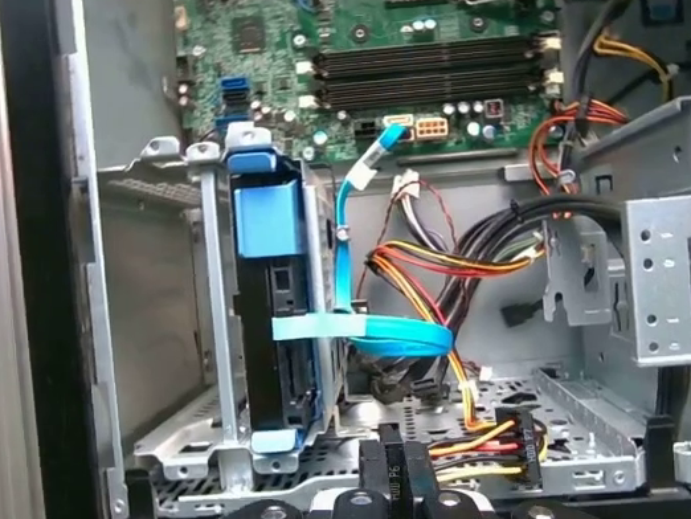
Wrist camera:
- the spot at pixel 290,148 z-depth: 34 cm
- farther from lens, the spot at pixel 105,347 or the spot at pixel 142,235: The spot at pixel 142,235
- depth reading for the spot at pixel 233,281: 21 cm
